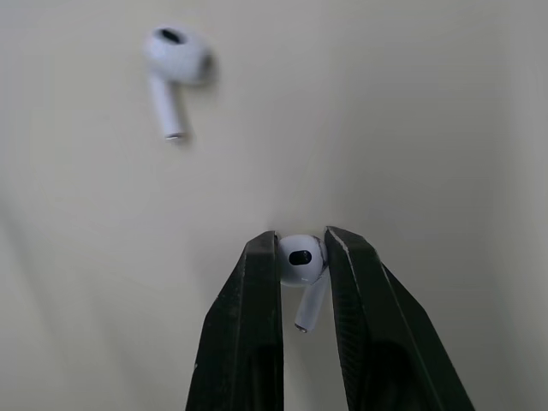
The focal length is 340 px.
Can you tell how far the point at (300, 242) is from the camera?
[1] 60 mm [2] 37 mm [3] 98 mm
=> [3] 98 mm
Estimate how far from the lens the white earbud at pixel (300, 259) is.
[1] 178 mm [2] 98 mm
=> [2] 98 mm
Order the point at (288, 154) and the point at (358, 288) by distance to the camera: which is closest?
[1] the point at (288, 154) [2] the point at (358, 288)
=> [2] the point at (358, 288)
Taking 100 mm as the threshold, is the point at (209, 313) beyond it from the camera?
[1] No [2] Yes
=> [1] No
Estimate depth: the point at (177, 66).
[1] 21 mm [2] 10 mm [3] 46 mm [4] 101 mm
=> [4] 101 mm
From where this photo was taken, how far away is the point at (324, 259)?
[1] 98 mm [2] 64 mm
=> [1] 98 mm
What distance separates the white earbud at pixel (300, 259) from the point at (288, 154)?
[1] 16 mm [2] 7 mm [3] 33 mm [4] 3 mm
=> [3] 33 mm
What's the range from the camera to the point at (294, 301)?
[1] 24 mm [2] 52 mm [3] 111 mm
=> [3] 111 mm
